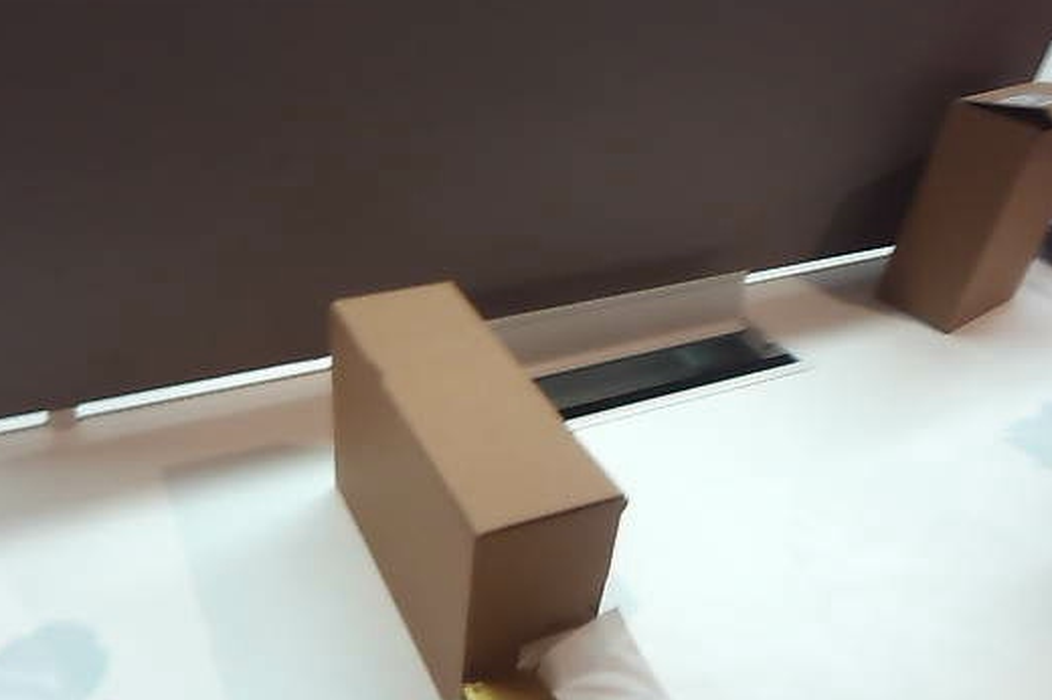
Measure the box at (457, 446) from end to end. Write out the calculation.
Physical span ≈ 25.2 cm
Edge pixels: (381, 293), (550, 632)
Span in the image = √((550 - 381)² + (632 - 293)²) = 379 px
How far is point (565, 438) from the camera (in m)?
0.528
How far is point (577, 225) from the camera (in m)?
0.882
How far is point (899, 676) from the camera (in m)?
0.634
